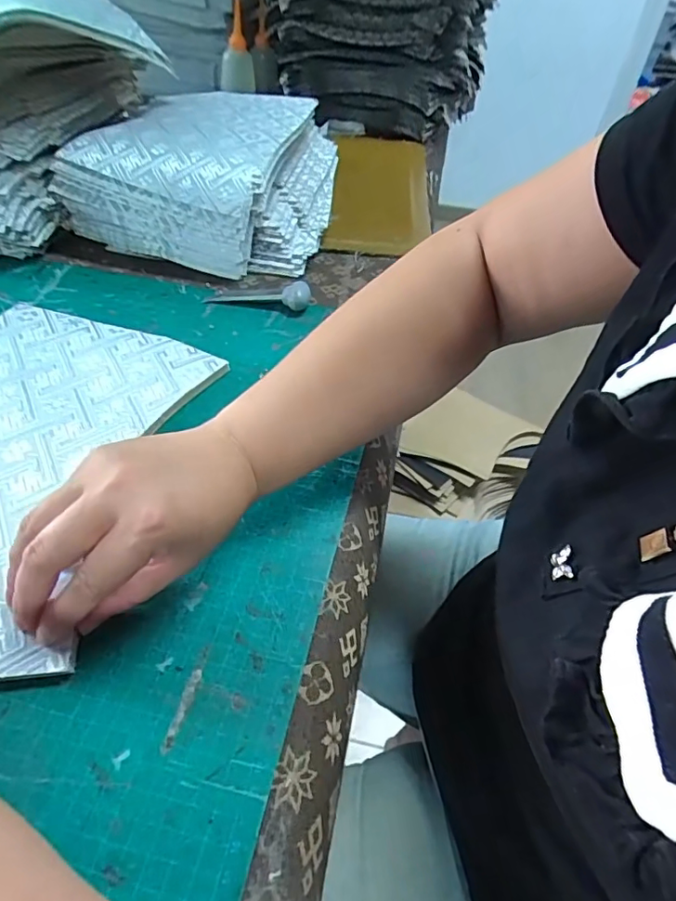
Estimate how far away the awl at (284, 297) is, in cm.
50.4
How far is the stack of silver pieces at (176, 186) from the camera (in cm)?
60.5
